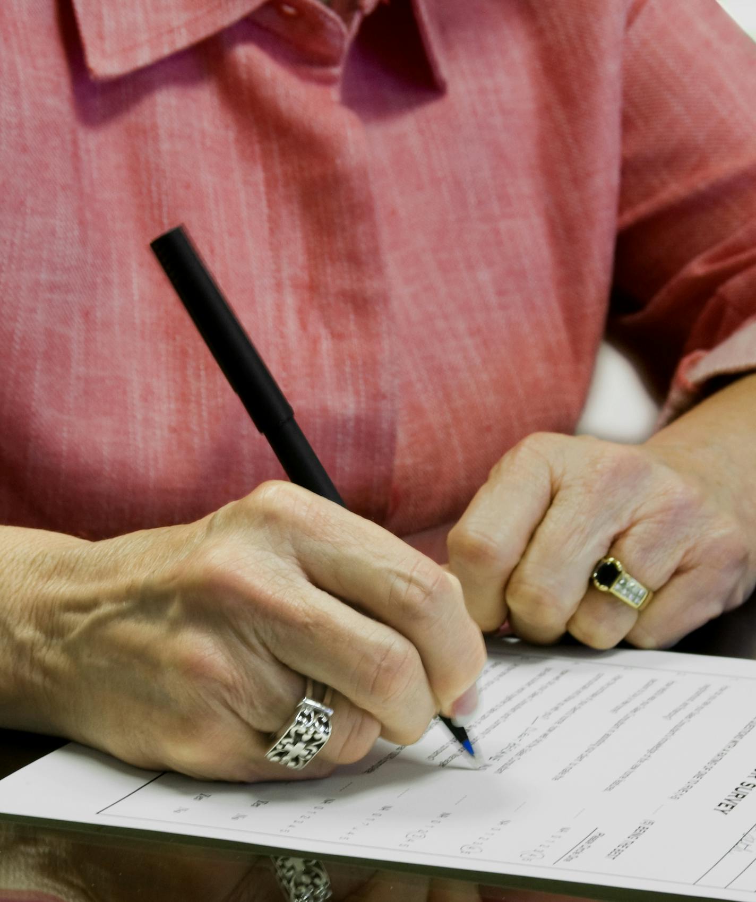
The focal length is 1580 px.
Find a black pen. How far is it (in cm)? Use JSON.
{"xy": [247, 374], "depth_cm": 38.0}
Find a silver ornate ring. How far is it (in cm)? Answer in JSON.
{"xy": [303, 731], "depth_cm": 33.9}
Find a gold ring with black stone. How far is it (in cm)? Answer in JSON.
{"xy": [620, 584], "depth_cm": 43.4}
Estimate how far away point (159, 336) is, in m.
0.490
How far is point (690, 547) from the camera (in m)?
0.449
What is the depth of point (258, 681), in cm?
33.9
